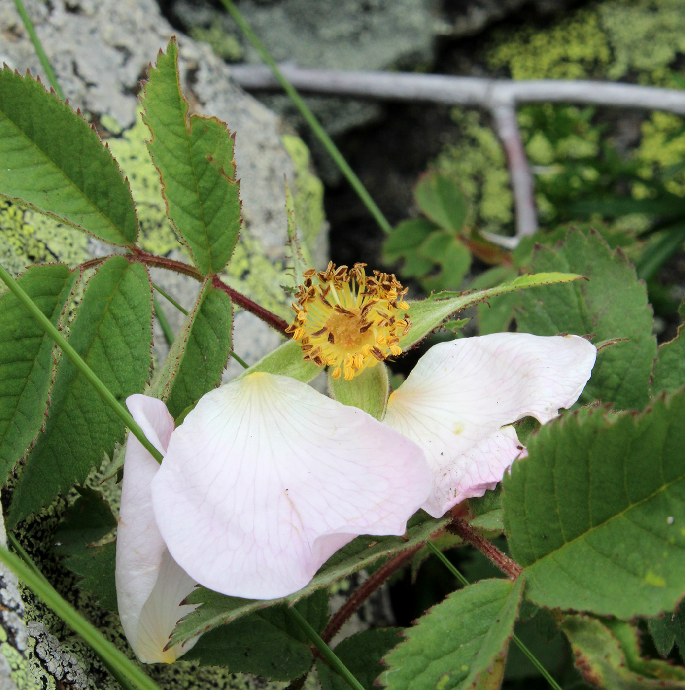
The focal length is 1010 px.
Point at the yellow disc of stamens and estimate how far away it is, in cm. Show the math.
Pixel: (349, 318)
Endpoints: (288, 326), (408, 317)
Size in pixels = √((408 - 288)² + (326 - 317)²) = 120 px
Real size ≈ 1.3 cm
Distance = focal length · real size / size in pixels = 1010 · 1.3 / 120 = 10.9 cm
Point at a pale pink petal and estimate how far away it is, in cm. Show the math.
Pixel: (279, 485)
Endpoints: (154, 512), (421, 454)
Size in pixels = √((421 - 154)² + (512 - 454)²) = 273 px
Real size ≈ 2.5 cm
Distance = focal length · real size / size in pixels = 1010 · 2.5 / 273 = 9.2 cm
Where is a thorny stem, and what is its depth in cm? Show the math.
Pixel: (366, 592)
Endpoints: (322, 636), (421, 543)
Size in pixels = √((421 - 322)² + (636 - 543)²) = 136 px
Real size ≈ 1.5 cm
Distance = focal length · real size / size in pixels = 1010 · 1.5 / 136 = 11.1 cm
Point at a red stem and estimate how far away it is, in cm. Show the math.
Pixel: (215, 283)
Endpoints: (91, 259), (286, 322)
Size in pixels = √((286 - 91)² + (322 - 259)²) = 205 px
Real size ≈ 2.2 cm
Distance = focal length · real size / size in pixels = 1010 · 2.2 / 205 = 10.8 cm
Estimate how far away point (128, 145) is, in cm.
14.7
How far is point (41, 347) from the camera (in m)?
0.101
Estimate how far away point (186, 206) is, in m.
0.104
